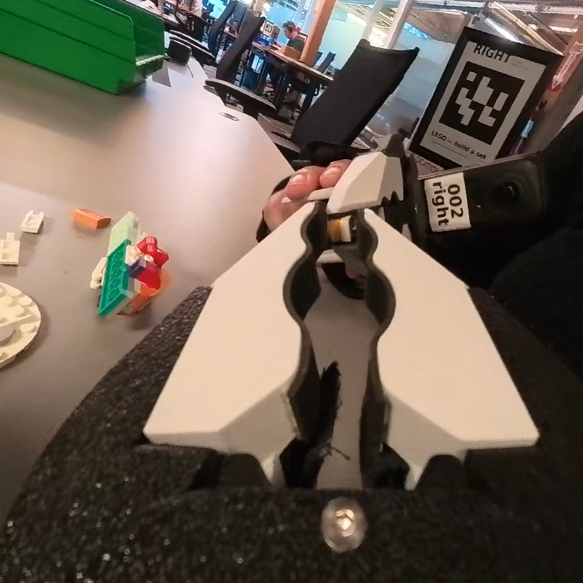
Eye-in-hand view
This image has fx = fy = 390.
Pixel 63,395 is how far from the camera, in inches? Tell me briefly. Looking through the camera, pixel 63,395 is about 6.9 in away.
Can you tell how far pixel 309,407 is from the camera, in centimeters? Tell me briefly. Pixel 309,407 is at a depth of 21.1 cm.
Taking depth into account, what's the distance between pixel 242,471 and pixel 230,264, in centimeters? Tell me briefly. A string stretched from pixel 242,471 to pixel 230,264 would measure 24.2 cm.
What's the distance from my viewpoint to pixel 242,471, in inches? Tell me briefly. Pixel 242,471 lies at roughly 2.5 in from the camera.
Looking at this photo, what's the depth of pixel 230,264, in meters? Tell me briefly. Seen from the camera, pixel 230,264 lies at a depth of 0.298 m.
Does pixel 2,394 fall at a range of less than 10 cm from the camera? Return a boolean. false
